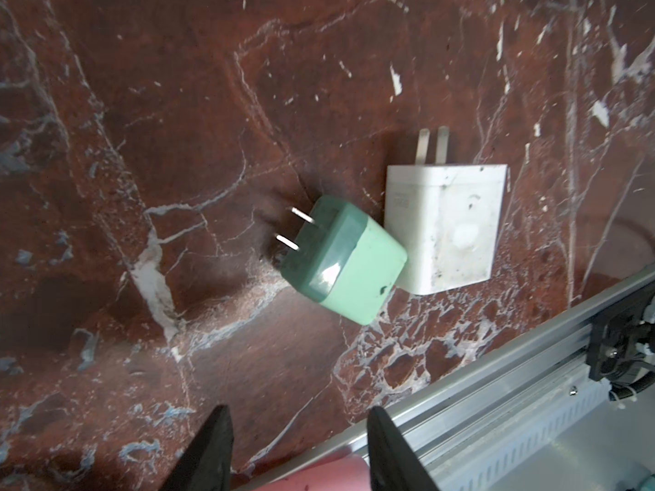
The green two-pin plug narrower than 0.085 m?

Yep

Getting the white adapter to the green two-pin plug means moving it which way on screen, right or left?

Left

